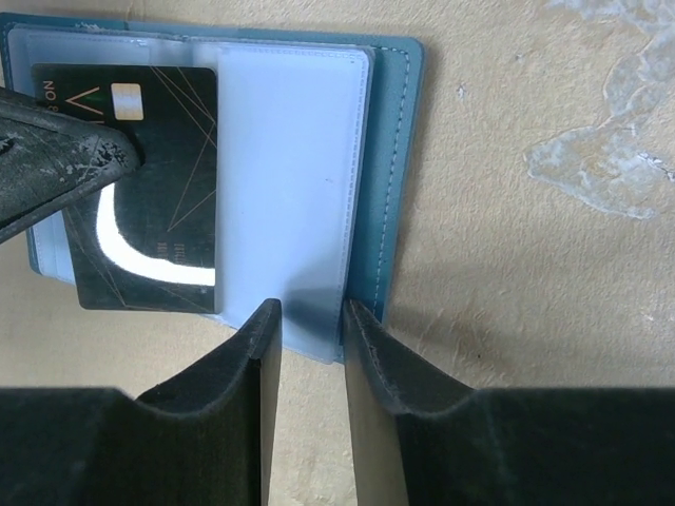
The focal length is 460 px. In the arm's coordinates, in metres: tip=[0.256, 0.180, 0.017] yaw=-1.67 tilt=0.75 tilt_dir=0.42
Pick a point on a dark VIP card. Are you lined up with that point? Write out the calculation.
Dark VIP card: at (141, 226)
Where the gripper would land if it went straight down: (315, 304)
Error right in the image ≈ -0.063 m
Error up in the image ≈ 0.023 m
Image right, in the arm's axes = (cos(yaw), sin(yaw)) = (cos(-1.67), sin(-1.67)) = (-0.099, -0.995)
Image up, in the arm's axes = (-sin(yaw), cos(yaw)) = (0.995, -0.099)
Move = error right × image right + error up × image up = -0.063 × (-0.099, -0.995) + 0.023 × (0.995, -0.099) = (0.029, 0.060) m
Goal = tip + move = (0.256, 0.180) + (0.029, 0.060) = (0.285, 0.240) m
Length of the move = √(0.029² + 0.060²) = 0.067 m
Lined up (within 0.02 m)? 0.067 ≥ 0.02, so no
